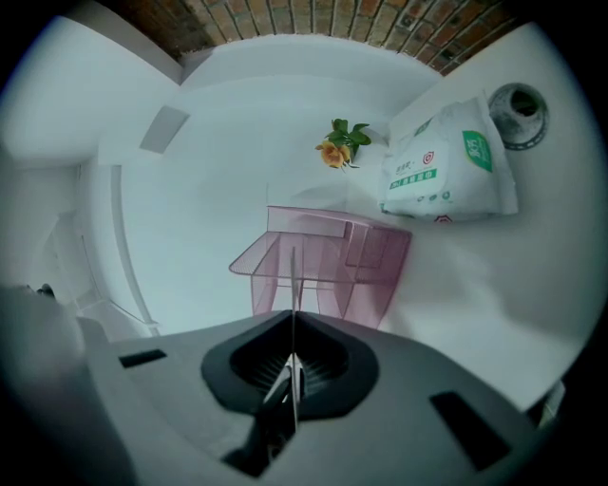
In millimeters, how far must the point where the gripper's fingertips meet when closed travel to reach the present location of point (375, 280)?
172

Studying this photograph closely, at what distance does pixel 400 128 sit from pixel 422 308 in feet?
0.965

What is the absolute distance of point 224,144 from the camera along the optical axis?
46.1 cm

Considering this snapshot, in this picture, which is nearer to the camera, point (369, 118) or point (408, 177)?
point (408, 177)

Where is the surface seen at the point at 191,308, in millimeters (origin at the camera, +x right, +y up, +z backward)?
(-662, -401, -721)

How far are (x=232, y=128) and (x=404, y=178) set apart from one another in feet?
2.016

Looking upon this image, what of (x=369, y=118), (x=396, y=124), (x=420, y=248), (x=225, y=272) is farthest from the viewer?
(x=225, y=272)

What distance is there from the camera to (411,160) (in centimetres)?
13.0

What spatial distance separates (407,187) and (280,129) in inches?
19.82

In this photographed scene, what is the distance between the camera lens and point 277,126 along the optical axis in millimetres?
436

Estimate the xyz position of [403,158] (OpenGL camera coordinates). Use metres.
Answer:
(0.137, 0.112, -0.147)

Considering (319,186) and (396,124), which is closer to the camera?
(396,124)

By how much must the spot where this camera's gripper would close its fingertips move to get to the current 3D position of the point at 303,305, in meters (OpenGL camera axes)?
(0.030, -0.235, -0.539)

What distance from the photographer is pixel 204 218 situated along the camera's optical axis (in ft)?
1.816

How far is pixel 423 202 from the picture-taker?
0.372 ft

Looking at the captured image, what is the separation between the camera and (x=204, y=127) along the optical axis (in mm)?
436

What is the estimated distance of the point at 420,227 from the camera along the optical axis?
16.8 cm

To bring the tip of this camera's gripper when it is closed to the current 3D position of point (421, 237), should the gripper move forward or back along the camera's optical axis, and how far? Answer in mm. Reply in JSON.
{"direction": "forward", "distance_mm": 59}

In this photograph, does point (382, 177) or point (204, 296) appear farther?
point (204, 296)

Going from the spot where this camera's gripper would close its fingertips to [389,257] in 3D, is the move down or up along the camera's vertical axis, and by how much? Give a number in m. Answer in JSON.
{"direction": "up", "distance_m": 0.031}

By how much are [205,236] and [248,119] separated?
0.521m

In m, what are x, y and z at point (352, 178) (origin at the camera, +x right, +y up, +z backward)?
(0.185, 0.223, -0.446)

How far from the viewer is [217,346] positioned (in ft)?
0.180

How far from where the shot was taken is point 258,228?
556 mm

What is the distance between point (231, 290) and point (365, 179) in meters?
0.724

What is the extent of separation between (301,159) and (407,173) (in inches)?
16.45

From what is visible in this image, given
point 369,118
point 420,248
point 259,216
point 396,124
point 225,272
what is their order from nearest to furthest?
point 420,248, point 396,124, point 369,118, point 259,216, point 225,272
